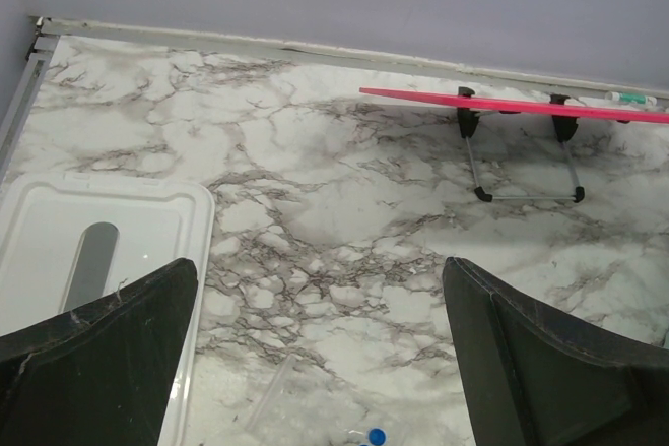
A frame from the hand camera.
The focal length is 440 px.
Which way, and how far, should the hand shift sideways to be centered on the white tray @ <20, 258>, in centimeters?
31.0 cm left
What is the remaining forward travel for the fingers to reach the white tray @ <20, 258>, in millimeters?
roughly 163 mm
